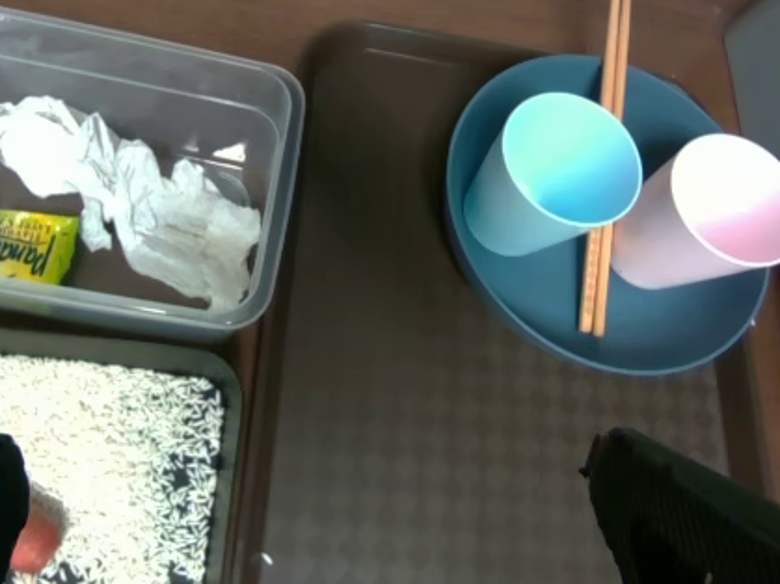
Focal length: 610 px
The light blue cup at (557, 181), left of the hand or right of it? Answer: right
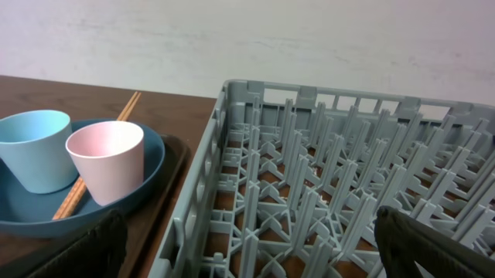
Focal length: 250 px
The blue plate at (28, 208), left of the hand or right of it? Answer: left
